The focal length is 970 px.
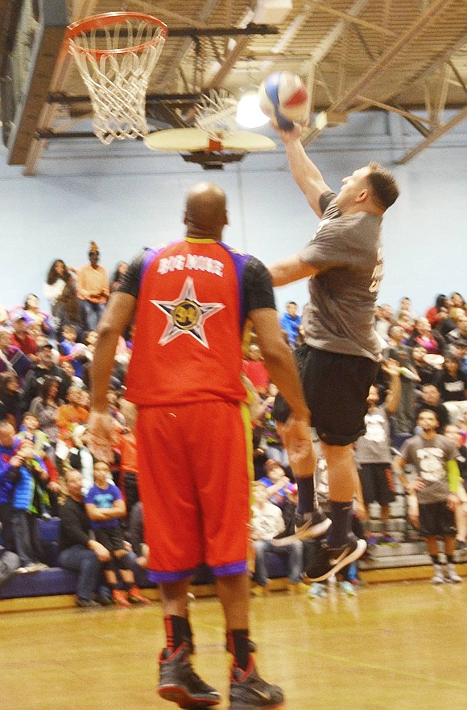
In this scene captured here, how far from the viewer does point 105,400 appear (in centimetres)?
454

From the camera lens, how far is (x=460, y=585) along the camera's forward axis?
10844mm

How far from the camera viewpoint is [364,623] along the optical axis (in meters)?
8.05

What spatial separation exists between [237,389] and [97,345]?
0.69 m

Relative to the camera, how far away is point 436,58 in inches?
709

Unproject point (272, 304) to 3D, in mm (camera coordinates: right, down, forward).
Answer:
(183, -237, 4539)

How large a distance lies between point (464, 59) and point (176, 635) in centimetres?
1680

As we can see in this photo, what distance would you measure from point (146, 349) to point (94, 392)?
32 centimetres

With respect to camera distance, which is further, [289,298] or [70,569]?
[289,298]

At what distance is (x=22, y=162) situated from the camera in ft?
37.4

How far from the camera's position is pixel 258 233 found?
64.8ft

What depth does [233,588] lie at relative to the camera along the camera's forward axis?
4445 millimetres

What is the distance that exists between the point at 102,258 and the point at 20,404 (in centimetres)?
660

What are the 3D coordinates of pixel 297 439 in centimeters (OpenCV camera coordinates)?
(31, 41, 471)

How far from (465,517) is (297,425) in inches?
309

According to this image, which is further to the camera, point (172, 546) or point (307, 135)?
point (307, 135)

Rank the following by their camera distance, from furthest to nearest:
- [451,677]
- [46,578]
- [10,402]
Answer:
[10,402] → [46,578] → [451,677]

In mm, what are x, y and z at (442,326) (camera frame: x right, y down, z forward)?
(3845, -533, 17859)

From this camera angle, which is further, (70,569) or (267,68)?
(267,68)

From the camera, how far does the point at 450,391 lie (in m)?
15.7

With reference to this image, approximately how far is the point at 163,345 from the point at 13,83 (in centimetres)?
709

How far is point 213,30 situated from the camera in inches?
543

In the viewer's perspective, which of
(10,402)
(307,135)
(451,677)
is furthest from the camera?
(307,135)
